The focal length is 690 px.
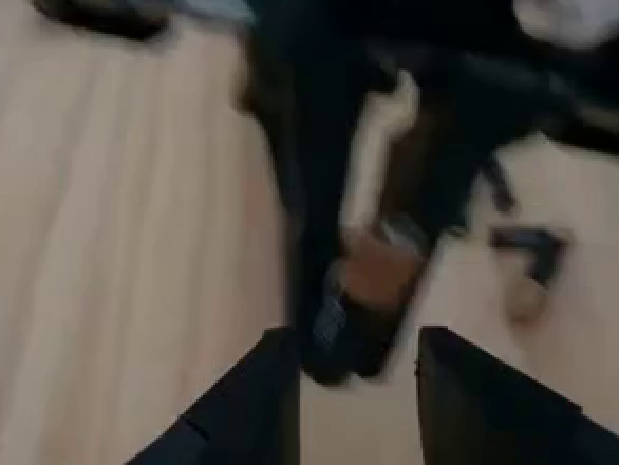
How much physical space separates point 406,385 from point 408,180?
6.98 inches

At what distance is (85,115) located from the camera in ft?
1.557

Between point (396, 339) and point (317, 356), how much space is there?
0.063 ft

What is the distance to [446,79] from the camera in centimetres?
16.6

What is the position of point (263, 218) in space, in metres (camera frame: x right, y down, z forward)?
(-0.027, -0.008, 0.398)

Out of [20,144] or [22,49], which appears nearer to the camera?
[20,144]

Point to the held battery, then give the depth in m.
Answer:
(377, 275), 0.156 m

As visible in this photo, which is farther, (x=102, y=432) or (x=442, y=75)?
(x=102, y=432)

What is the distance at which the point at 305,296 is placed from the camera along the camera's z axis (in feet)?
0.525

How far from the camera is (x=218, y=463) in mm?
64

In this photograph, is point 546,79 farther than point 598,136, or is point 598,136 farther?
point 598,136

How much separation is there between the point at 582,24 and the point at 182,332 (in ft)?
1.173

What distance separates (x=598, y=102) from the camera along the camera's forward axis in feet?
0.584

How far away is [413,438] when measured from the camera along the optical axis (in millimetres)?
306

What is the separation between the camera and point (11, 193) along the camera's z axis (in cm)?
42.8

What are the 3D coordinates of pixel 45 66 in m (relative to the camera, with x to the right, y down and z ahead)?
(-0.202, -0.127, 0.516)

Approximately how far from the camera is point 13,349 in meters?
0.350

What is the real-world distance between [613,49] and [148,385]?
0.820 ft
